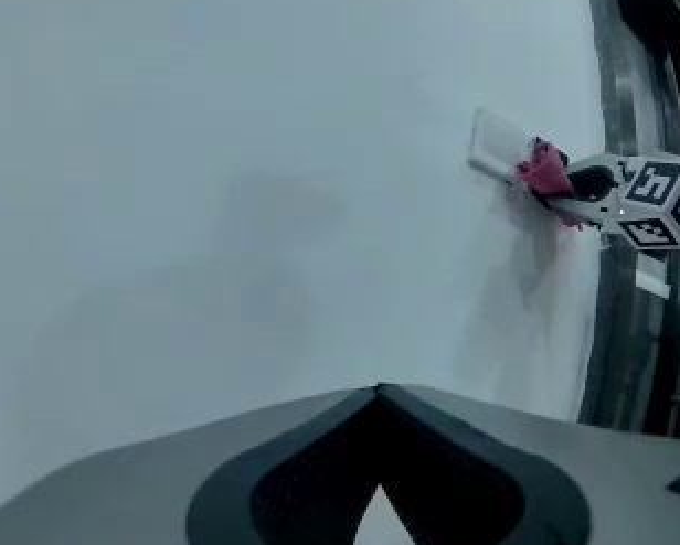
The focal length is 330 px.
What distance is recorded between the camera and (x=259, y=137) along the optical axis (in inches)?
11.62

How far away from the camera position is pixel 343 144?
320 mm

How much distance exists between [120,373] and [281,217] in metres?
0.200

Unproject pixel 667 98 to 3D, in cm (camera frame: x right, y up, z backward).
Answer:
(144.8, 70.8, -92.2)

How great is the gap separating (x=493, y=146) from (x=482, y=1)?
10.12 inches

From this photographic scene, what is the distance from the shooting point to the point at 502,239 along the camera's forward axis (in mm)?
388

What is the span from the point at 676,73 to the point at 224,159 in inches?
75.81

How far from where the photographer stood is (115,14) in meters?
0.239

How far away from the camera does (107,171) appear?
0.256 meters

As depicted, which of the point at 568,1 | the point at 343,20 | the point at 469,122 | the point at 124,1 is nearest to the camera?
the point at 124,1

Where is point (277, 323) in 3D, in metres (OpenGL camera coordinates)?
(-0.057, -0.047, -0.309)

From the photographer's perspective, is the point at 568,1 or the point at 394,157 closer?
the point at 394,157

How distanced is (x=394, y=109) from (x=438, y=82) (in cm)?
8.1

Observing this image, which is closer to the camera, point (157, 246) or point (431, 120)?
point (157, 246)

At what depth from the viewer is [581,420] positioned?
0.441 metres

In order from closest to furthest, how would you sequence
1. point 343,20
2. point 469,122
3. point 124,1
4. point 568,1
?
point 124,1
point 343,20
point 469,122
point 568,1

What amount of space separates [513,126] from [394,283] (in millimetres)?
277

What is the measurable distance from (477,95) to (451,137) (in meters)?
0.086

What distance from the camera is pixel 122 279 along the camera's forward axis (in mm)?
267

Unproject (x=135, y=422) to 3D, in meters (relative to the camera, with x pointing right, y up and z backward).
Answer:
(-0.180, -0.137, -0.273)

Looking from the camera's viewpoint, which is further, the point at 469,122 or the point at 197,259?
the point at 469,122

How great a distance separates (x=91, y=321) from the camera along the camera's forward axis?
0.260 meters

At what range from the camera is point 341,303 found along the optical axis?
1.070 ft
